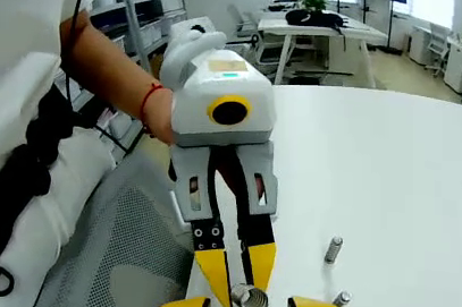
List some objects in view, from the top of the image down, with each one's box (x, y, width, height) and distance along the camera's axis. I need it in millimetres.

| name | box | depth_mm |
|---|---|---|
| black bag | [286, 9, 58, 26] | 1713 |
| white desk | [258, 15, 129, 72] | 1783 |
| silver metal cylinder | [325, 237, 18, 27] | 295 |
| silver metal cylinder | [333, 291, 19, 16] | 245 |

